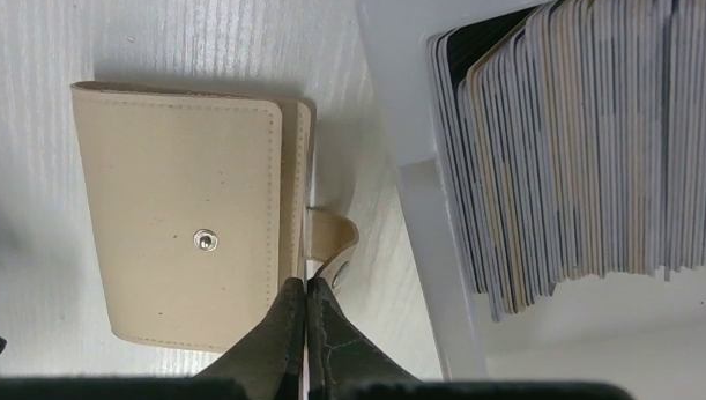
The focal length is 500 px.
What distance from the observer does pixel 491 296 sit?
10.7 cm

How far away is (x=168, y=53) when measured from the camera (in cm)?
16.5

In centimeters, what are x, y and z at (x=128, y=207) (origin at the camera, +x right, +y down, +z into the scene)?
(-8.0, 0.3, 17.1)

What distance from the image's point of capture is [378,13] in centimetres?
8.6

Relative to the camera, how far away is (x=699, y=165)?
9.4 cm

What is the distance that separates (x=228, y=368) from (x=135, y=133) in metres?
0.107

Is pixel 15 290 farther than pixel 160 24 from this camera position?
Yes

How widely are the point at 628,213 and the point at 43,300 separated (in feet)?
0.738

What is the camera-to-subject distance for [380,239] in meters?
0.192

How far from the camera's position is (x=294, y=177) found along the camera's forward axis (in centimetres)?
17.0

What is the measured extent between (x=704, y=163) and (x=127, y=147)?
15.3 centimetres

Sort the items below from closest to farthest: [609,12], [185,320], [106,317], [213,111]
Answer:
[609,12], [213,111], [185,320], [106,317]

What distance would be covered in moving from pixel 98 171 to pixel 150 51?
45 mm

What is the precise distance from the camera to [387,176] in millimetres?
182

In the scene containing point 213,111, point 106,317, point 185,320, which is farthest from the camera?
point 106,317

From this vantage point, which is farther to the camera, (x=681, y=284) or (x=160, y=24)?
(x=681, y=284)

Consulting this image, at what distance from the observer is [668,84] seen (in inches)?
3.47

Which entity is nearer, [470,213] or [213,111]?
[470,213]

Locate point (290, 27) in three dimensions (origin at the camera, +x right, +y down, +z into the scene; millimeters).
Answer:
(-20, -55, 161)

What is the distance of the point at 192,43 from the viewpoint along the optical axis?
0.164 meters

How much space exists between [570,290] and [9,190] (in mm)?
224

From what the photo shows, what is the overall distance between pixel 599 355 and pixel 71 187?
222 mm

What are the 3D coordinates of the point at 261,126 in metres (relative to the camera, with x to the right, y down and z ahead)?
(-0.029, -0.023, 0.158)
